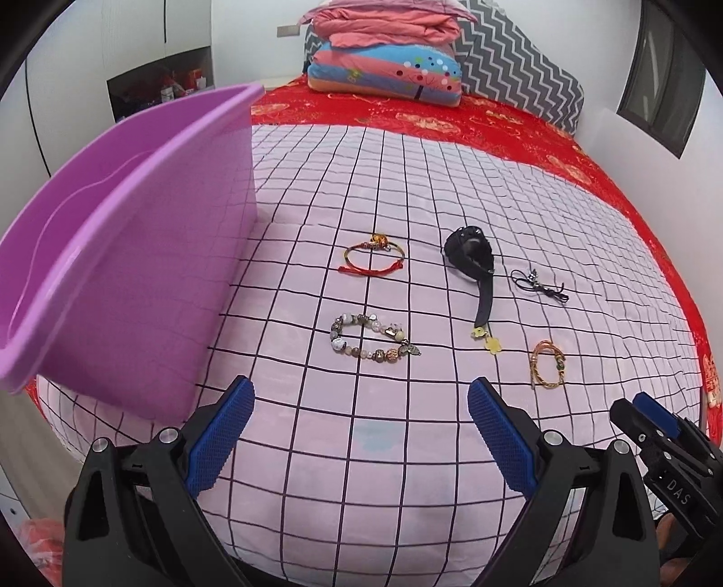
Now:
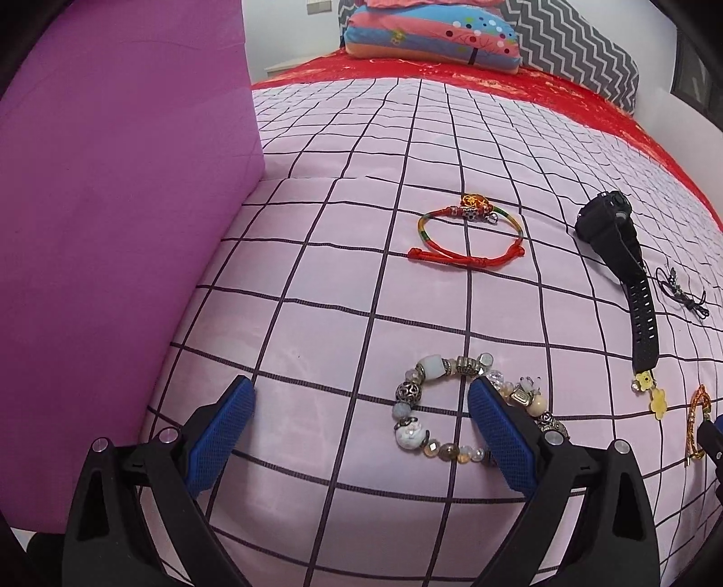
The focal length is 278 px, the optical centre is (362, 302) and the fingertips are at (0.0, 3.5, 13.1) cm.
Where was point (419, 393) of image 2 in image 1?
[341, 328]
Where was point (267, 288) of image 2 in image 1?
[269, 285]
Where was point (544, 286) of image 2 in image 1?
[412, 283]
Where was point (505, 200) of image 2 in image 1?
[399, 236]
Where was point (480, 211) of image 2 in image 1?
[380, 244]
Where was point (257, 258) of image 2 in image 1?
[261, 271]
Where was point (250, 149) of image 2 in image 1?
[244, 198]
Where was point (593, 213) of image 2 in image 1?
[450, 241]
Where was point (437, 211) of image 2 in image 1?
[355, 245]
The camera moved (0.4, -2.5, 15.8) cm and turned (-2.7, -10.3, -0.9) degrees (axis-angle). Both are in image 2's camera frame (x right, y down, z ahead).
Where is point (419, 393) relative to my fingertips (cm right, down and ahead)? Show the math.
Same point in image 1: (341, 328)
Lens distortion: small
Corrected for the turn = (341, 328) rotated by (2.7, 10.3, 0.9) degrees = (391, 315)
Parallax in y = 315 - 393 = -78 px
Pixels from centre = 315 - 302 = 13 px
Depth = (focal length × move down - pixels from centre × move ahead) / parallax = (278 × (-2.5) - 13 × 15.8) / (-78) = (-695 - 205.4) / (-78) = -900.4 / (-78) = 11.5 cm
Right of the camera ≈ 2.5 cm
Down from the camera ≈ 4.0 cm
Offset = (right, down, depth) - fingertips = (2.5, 4.0, 11.5) - (0.0, 3.5, 13.1) = (2.5, 0.5, -1.6) cm
Between the fingers? maybe
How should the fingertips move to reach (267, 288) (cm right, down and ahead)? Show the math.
Same point in image 1: (269, 285)
Lens distortion: small
Corrected for the turn = (269, 285) rotated by (2.7, 10.3, 0.9) degrees = (322, 272)
Parallax in x = 322 - 267 = 55 px
Pixels from centre = 322 - 362 = -40 px
Depth = (focal length × move right - pixels from centre × move ahead) / parallax = (278 × 0.4 - (-40) × 15.8) / 55 = (111.2 - (-632)) / 55 = 743.2 / 55 = 13.5 cm
Right of the camera ≈ -4.8 cm
Down from the camera ≈ -0.7 cm
Offset = (right, down, depth) - fingertips = (-4.8, -0.7, 13.5) - (0.0, 3.5, 13.1) = (-4.8, -4.2, 0.4) cm
Between the fingers? no
